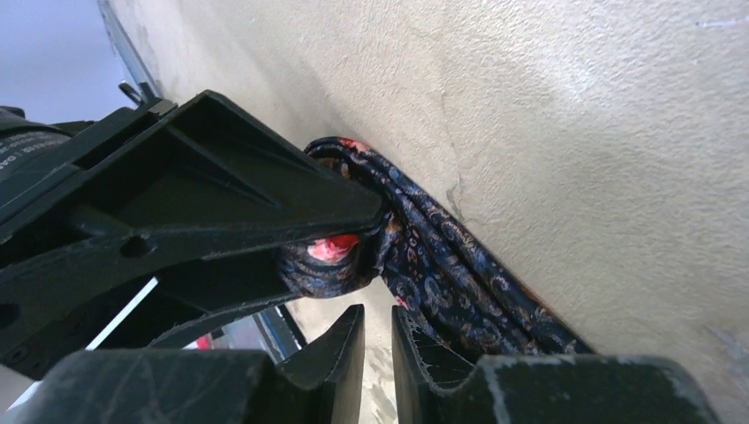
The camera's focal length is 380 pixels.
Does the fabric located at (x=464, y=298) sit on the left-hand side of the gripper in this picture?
no
